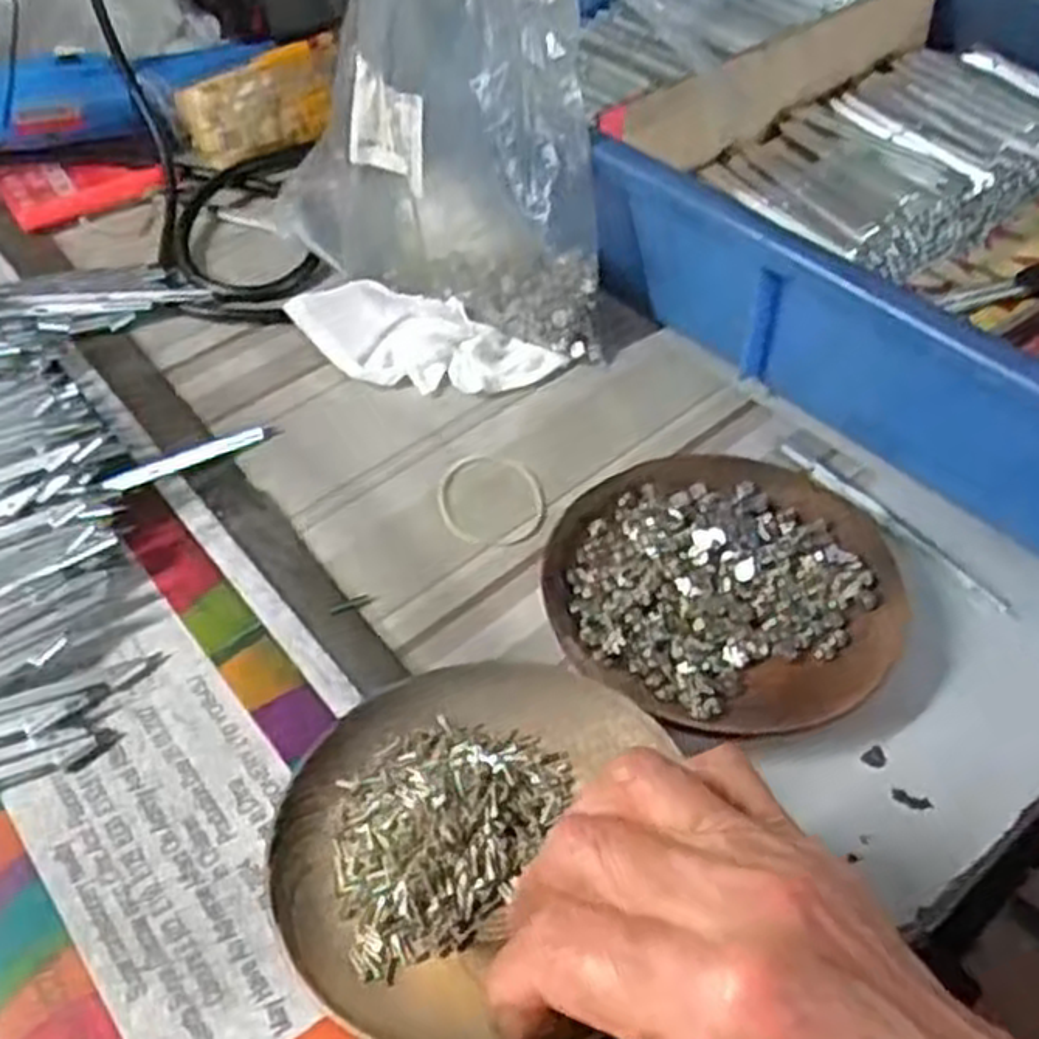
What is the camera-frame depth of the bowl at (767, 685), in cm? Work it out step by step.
Opposite edges: (541, 595), (907, 595)
Physical size across the line of sight: about 12.3 cm
Apparent size = 907 - 541 = 366 px
Focal length: about 1090 px
Distance = focal length * physical size / apparent size = 1090 * 12.3 / 366 = 36.6 cm
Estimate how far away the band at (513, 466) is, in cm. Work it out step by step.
Opposite edges: (436, 502), (547, 503)
Physical size across the line of sight: about 4.2 cm
Apparent size = sqrt((547 - 436)^2 + (503 - 502)^2) = 111 px
Distance = focal length * physical size / apparent size = 1090 * 4.2 / 111 = 41.2 cm
